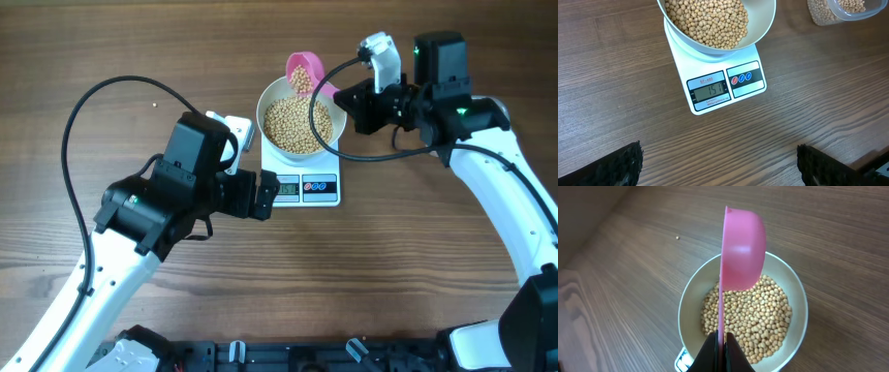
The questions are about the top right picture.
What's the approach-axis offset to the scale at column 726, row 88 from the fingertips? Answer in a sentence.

The gripper's remaining advance to be level with the scale at column 726, row 88 is 20.3 cm.

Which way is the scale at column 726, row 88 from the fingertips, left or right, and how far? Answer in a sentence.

To line the gripper up with the scale at column 726, row 88, it needs to move 0.4 cm right.

